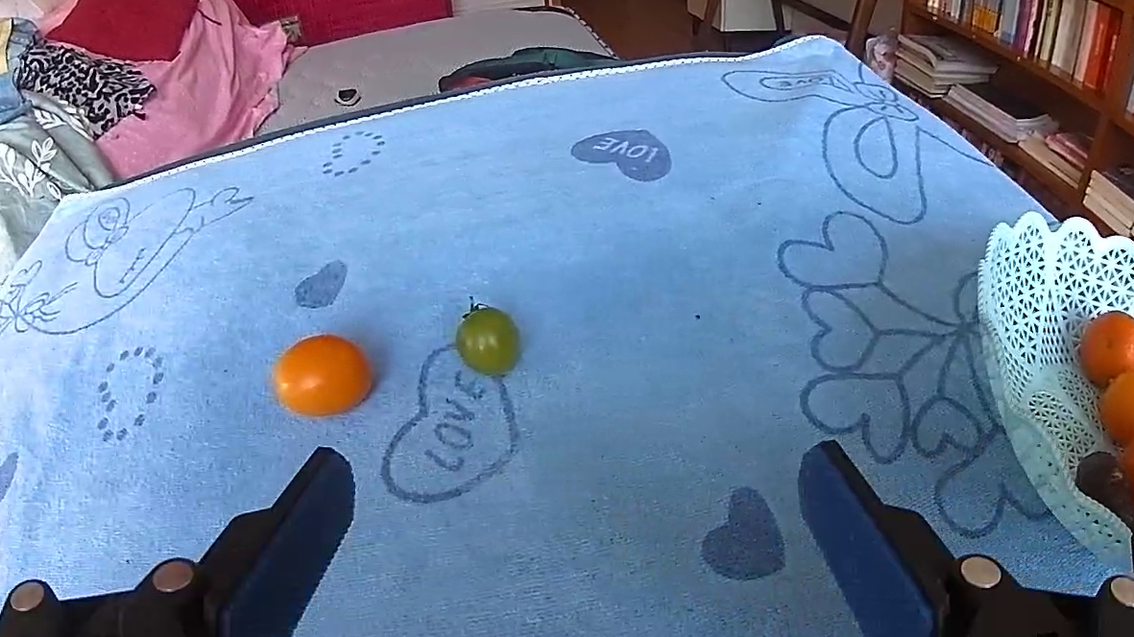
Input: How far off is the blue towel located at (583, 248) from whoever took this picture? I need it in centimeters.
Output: Somewhere near 32.6cm.
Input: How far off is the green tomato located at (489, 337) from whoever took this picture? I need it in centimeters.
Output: Somewhere near 25.2cm.
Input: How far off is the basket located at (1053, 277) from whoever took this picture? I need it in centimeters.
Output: Somewhere near 23.9cm.
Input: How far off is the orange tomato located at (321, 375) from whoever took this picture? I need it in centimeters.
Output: Somewhere near 23.3cm.
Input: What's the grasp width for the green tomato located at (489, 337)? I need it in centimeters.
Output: Maybe 3.1cm.
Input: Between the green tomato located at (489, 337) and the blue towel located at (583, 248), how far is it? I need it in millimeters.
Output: The distance is about 95mm.
